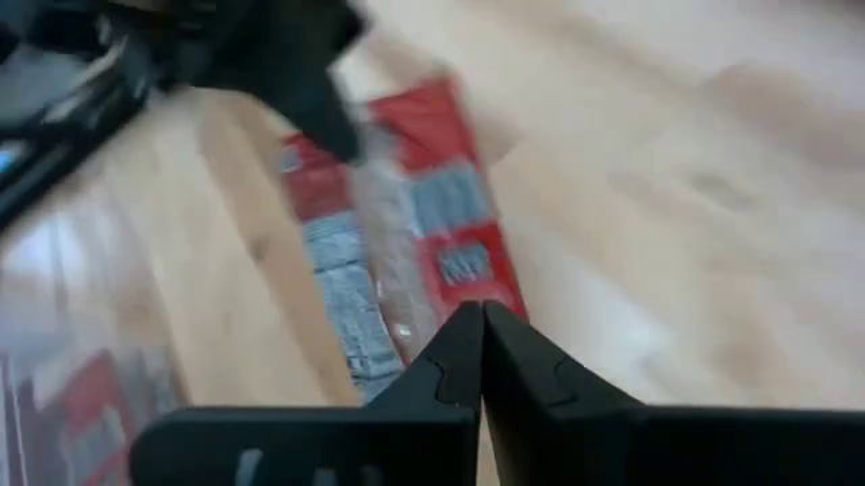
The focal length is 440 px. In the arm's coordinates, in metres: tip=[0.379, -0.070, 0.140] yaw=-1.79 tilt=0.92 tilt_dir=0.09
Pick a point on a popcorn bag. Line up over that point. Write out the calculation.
Popcorn bag: at (398, 216)
Spot straight below the gripper: (560, 403)
Error right in the picture ≈ -0.049 m
Error up in the picture ≈ 0.068 m
Picture right, in the arm's axes = (cos(yaw), sin(yaw)) = (cos(-1.79), sin(-1.79)) = (-0.217, -0.976)
Picture up, in the arm's axes = (-sin(yaw), cos(yaw)) = (0.976, -0.217)
Move = error right × picture right + error up × picture up = -0.049 × (-0.217, -0.976) + 0.068 × (0.976, -0.217) = (0.077, 0.033) m
Goal = tip + move = (0.379, -0.070) + (0.077, 0.033) = (0.456, -0.037) m
Length of the move = √(0.077² + 0.033²) = 0.084 m
Lined up before the move (within 0.02 m)? 0.084 ≥ 0.02, so no
